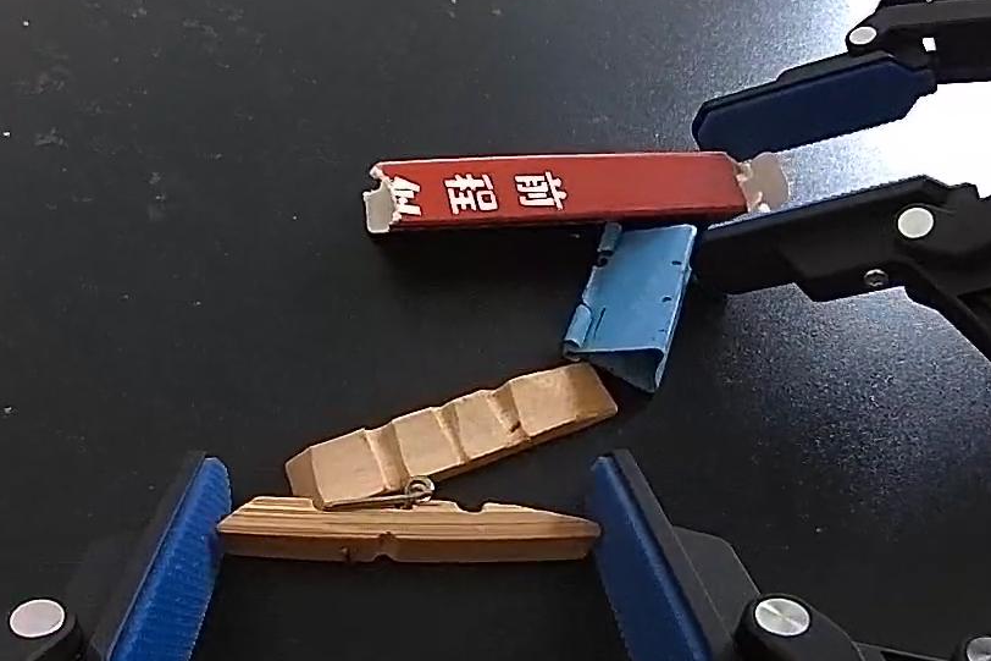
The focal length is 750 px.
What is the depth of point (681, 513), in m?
0.125
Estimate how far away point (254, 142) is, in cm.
17.0
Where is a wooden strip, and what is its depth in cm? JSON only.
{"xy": [431, 442], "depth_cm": 12.5}
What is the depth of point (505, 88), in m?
0.184
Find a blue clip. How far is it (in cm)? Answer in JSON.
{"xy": [627, 310], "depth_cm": 13.8}
